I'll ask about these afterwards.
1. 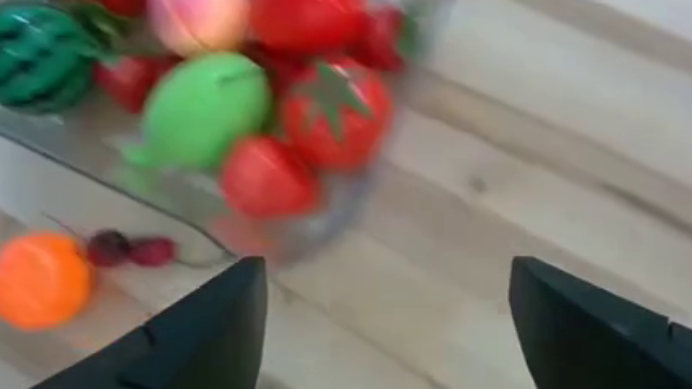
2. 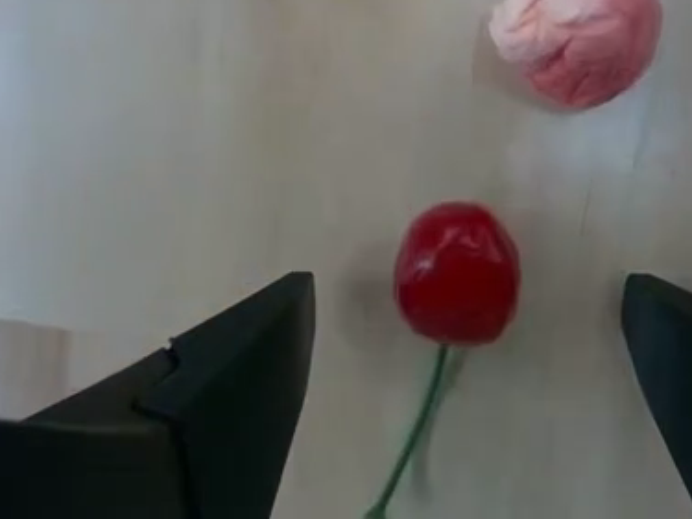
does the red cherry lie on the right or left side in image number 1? Left
